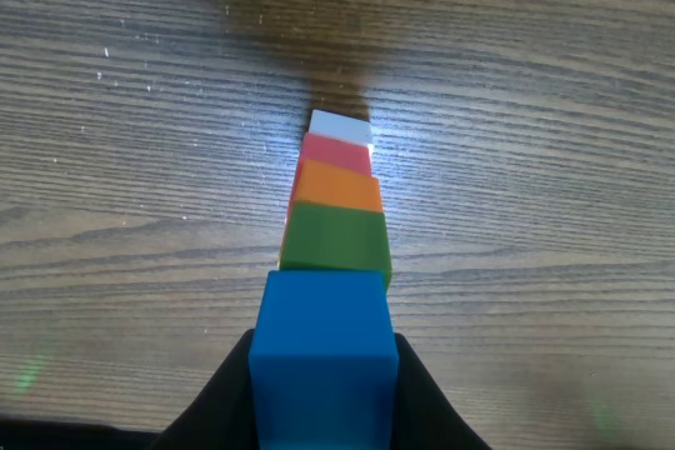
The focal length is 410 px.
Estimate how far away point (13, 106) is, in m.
0.18
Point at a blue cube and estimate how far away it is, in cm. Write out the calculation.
Position in the image: (323, 351)
Edges: (249, 360), (398, 360)
Apparent size = 398 - 249 = 149 px
True size ≈ 2.8 cm
Depth = focal length × true size / apparent size = 410 × 2.8 / 149 = 7.7 cm
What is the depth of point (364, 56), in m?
0.17
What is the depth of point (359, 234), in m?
0.11
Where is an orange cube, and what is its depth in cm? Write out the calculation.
Position in the image: (334, 186)
Edges: (299, 180), (379, 190)
Apparent size = √((379 - 299)² + (190 - 180)²) = 81 px
True size ≈ 2.5 cm
Depth = focal length × true size / apparent size = 410 × 2.5 / 81 = 12.7 cm
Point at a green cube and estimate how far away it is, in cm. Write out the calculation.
Position in the image: (336, 236)
Edges: (285, 232), (388, 251)
Apparent size = √((388 - 285)² + (251 - 232)²) = 105 px
True size ≈ 2.7 cm
Depth = focal length × true size / apparent size = 410 × 2.7 / 105 = 10.5 cm
